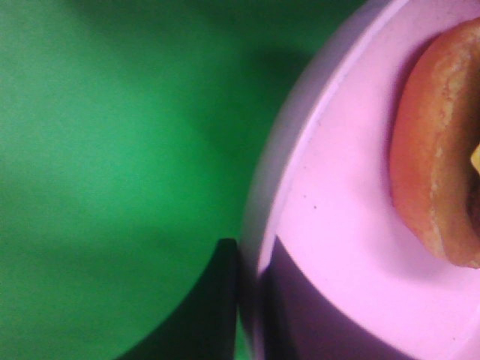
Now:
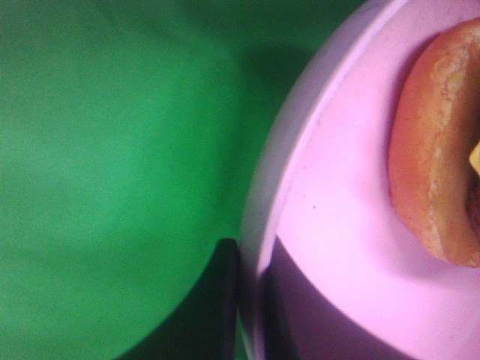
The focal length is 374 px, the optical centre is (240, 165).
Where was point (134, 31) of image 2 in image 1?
[245, 20]
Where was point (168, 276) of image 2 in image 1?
hidden
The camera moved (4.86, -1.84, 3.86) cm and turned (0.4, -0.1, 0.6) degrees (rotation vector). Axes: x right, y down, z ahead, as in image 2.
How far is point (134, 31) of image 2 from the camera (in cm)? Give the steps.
In image 1: (245, 20)
Lens distortion: small
With the camera's turn undone = (245, 20) rotated by (-0.4, 0.1, -0.6) degrees = (244, 23)
Shift in x = 244 - 134 = 110 px
Pixels from centre = 244 - 240 = 4 px
Depth = (focal length × move right - pixels from centre × move ahead) / shift = (374 × 4.86 - 4 × 3.86) / 110 = (1817.64 - 15.44) / 110 = 1802.2 / 110 = 16.4 cm
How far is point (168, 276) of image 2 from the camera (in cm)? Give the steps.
In image 1: hidden, so can't triangulate
Depth by eye ≈ 20.0 cm
